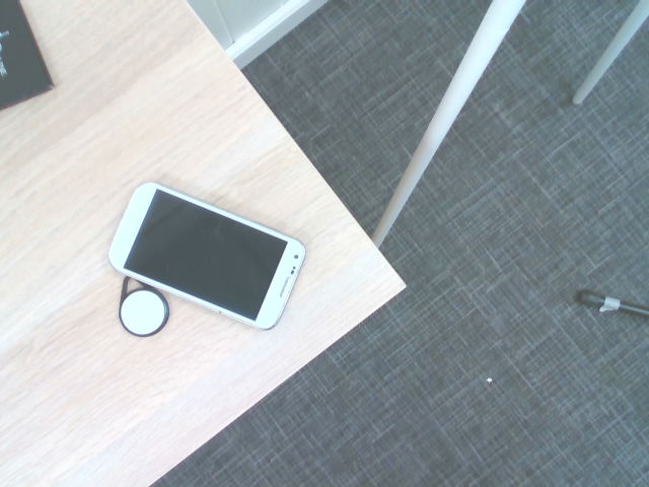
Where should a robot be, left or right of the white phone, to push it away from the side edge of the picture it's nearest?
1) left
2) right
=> 1
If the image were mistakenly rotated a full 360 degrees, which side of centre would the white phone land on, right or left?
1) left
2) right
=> 1
